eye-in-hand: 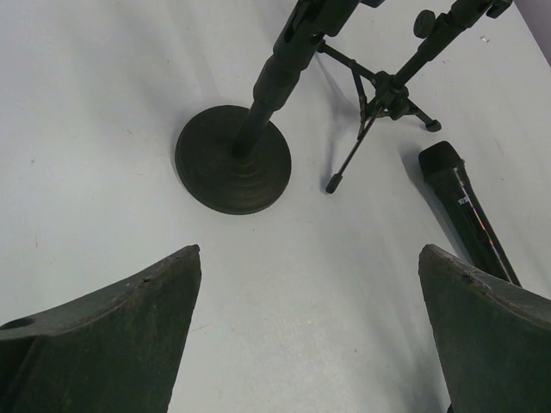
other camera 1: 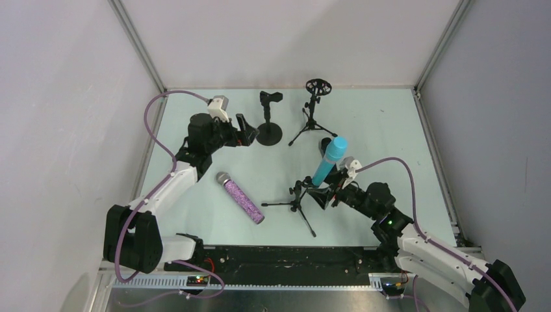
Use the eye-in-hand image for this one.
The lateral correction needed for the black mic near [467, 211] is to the right.
